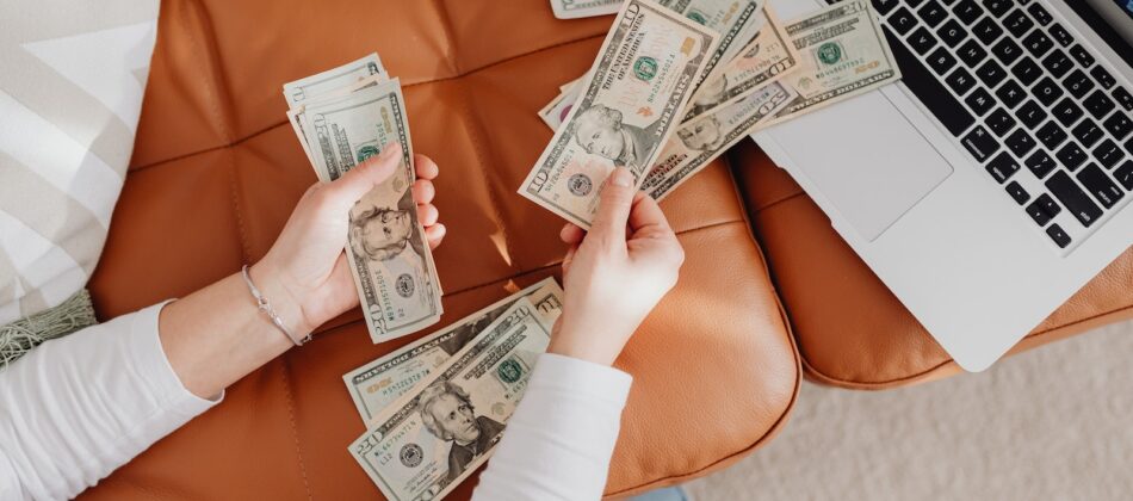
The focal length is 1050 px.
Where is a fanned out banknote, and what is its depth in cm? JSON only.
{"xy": [384, 211], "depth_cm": 61.0}
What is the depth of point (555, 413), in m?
0.544
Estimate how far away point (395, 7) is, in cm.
62.5
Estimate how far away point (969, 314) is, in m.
0.591
